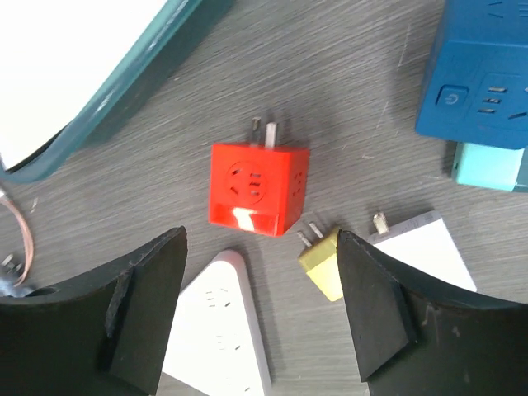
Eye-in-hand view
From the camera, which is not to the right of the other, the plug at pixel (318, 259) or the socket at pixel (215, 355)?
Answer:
the socket
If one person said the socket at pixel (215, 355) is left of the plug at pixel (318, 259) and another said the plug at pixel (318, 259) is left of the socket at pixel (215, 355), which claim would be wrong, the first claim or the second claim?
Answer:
the second claim
